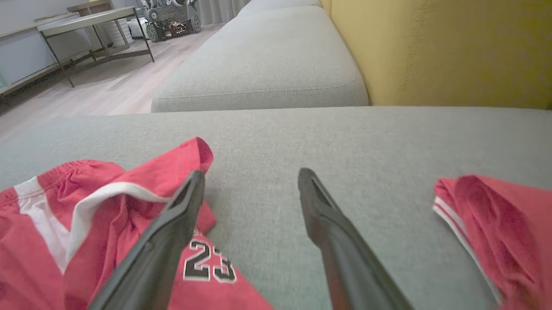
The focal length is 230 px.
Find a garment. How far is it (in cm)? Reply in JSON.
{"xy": [493, 211], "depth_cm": 15.0}
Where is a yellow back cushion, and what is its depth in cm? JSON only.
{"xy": [445, 31], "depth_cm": 36.7}
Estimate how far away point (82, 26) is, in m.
1.764
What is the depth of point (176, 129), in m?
0.372
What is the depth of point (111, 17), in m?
1.844
